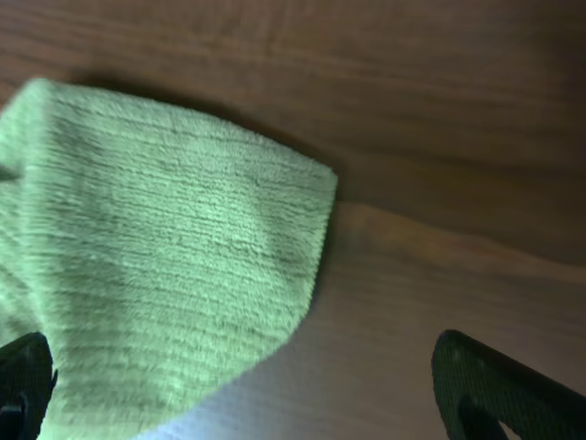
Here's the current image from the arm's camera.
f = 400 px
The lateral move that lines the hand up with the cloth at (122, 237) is 5.6 centimeters to the left.
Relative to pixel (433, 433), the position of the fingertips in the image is higher.
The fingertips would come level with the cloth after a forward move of 9.7 centimeters.
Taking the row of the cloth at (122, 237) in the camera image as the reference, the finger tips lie below it.
